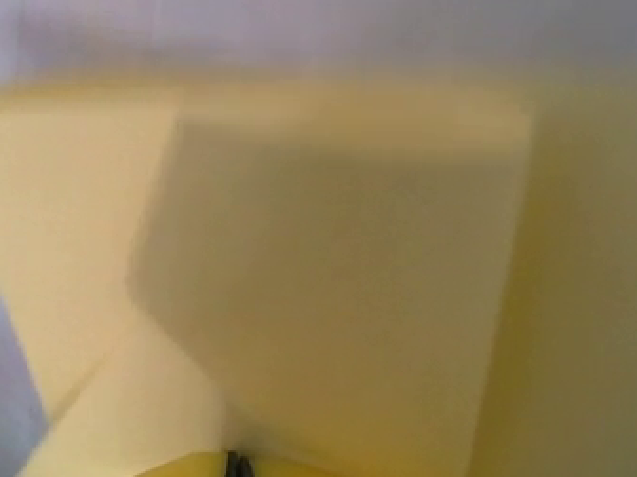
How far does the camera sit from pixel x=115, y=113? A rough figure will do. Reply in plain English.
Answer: Pixel x=115, y=113 has a depth from the camera of 8 cm.
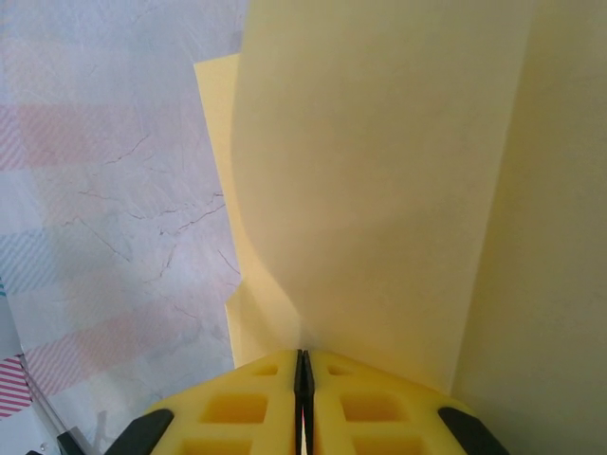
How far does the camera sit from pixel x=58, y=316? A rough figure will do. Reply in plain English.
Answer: Pixel x=58, y=316 has a depth from the camera of 29 cm.
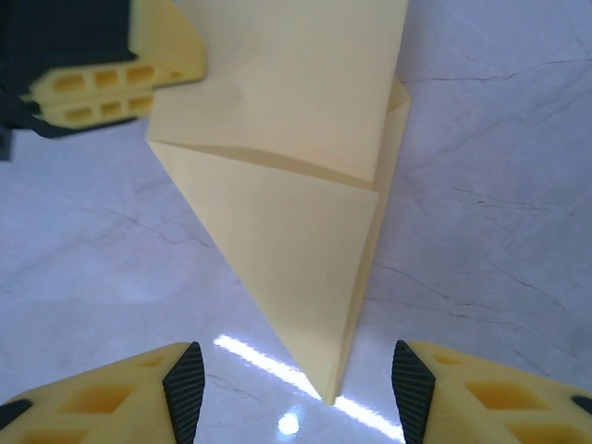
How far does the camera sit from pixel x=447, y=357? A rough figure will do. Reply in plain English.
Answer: Pixel x=447, y=357 has a depth from the camera of 8 cm.
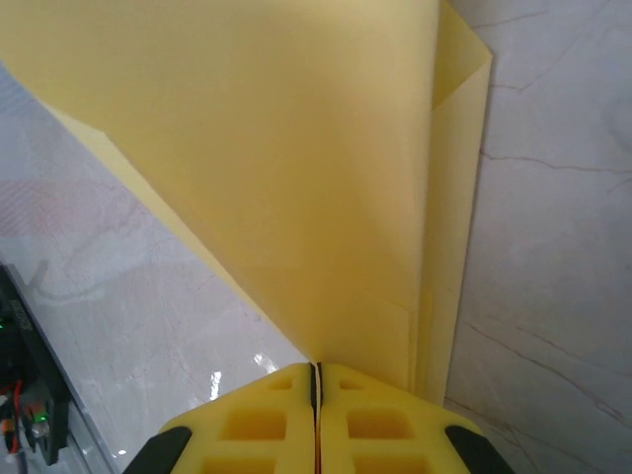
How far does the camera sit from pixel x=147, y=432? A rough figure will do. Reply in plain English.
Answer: Pixel x=147, y=432 has a depth from the camera of 18 cm.
